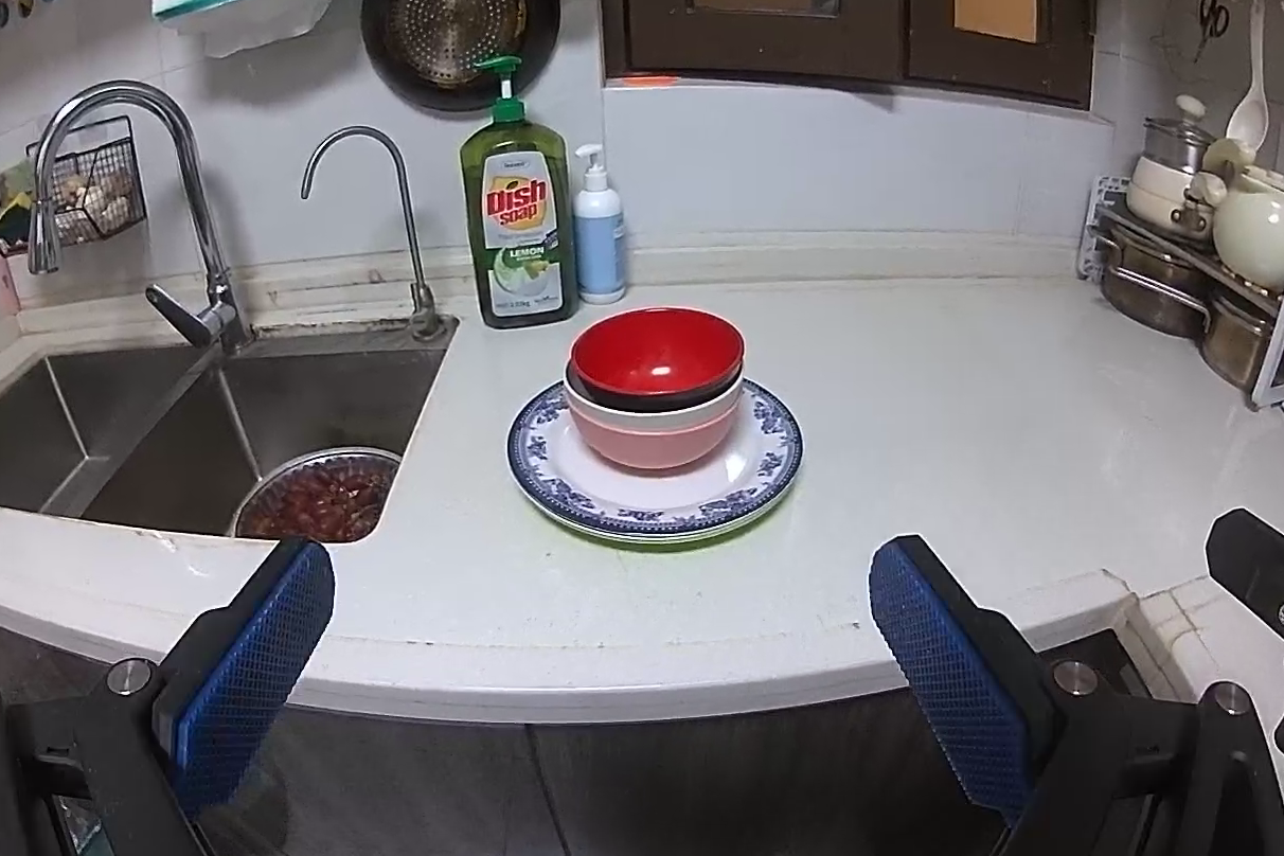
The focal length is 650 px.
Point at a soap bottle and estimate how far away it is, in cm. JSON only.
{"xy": [512, 162], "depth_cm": 63.0}
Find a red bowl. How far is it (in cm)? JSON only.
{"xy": [647, 358], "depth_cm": 49.6}
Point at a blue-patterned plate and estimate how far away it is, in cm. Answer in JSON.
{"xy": [712, 497], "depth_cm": 42.8}
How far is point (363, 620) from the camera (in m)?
0.361
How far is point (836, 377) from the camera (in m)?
0.592
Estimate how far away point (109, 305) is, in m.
0.817
